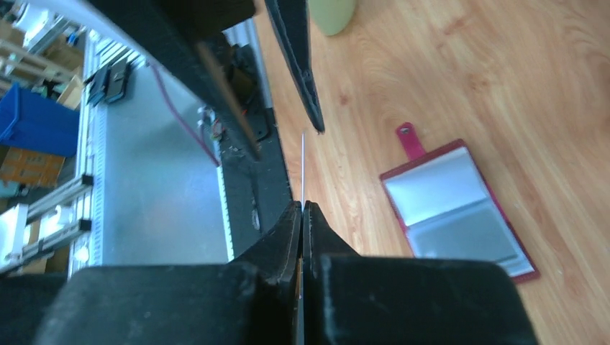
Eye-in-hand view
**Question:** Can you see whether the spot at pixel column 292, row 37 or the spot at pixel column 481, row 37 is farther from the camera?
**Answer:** the spot at pixel column 481, row 37

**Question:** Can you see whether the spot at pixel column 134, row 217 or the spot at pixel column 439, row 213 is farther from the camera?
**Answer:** the spot at pixel column 134, row 217

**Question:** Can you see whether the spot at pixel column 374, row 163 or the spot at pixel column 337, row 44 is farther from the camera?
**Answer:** the spot at pixel column 337, row 44

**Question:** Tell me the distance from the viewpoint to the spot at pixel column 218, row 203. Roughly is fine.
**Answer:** approximately 52 cm

